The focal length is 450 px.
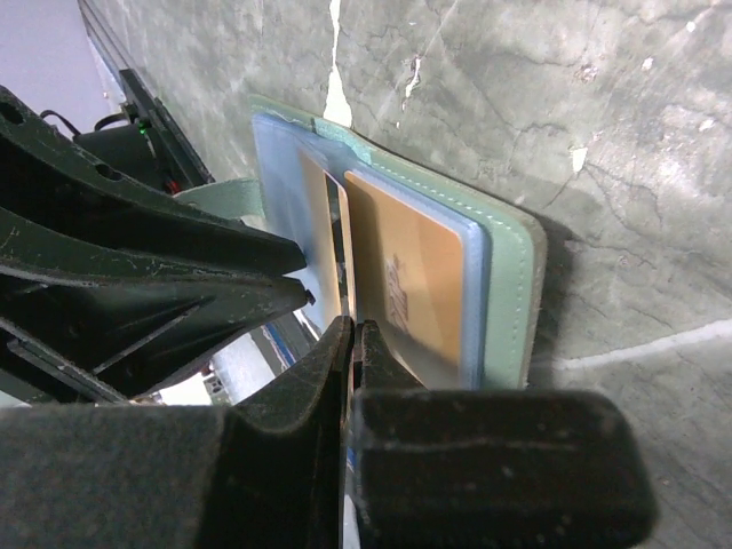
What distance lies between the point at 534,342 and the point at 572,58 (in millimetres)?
63

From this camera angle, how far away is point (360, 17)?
11.9cm

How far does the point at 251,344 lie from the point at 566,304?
327 millimetres

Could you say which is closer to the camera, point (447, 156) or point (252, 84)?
point (447, 156)

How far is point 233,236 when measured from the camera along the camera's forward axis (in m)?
0.182

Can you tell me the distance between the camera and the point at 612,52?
71 mm

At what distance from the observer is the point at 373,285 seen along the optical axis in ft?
0.474

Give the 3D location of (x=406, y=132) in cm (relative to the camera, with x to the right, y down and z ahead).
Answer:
(0.9, -3.7, 12.1)

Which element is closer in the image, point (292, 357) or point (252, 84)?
point (252, 84)

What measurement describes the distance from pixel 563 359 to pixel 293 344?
21.3 cm

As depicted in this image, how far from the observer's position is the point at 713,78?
0.062m

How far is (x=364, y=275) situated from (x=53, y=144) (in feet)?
0.384

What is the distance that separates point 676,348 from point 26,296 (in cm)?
17.5

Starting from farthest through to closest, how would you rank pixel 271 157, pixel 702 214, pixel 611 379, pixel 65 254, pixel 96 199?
pixel 271 157, pixel 96 199, pixel 65 254, pixel 611 379, pixel 702 214

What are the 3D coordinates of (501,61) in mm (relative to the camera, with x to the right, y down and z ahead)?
(25, -42, 89)

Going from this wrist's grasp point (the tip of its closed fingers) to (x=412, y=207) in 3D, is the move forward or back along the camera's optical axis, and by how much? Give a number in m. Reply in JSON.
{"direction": "back", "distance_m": 0.039}

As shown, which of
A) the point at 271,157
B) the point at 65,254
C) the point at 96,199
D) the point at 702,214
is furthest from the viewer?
the point at 271,157

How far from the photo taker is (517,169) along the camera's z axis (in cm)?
9.5

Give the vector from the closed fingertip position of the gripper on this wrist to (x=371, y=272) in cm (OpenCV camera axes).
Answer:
(0.2, -1.6, -0.6)

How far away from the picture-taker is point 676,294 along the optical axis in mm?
77

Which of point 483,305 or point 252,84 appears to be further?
point 252,84

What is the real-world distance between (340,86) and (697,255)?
10.7cm

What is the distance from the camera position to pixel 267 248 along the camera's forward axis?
19.0 centimetres

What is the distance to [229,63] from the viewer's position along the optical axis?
0.687 ft

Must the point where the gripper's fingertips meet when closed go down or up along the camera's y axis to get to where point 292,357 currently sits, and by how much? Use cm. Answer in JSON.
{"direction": "down", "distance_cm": 4.1}

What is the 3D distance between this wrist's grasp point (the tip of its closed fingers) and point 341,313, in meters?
0.022

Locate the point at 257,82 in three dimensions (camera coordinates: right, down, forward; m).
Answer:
(-0.049, -0.080, 0.189)
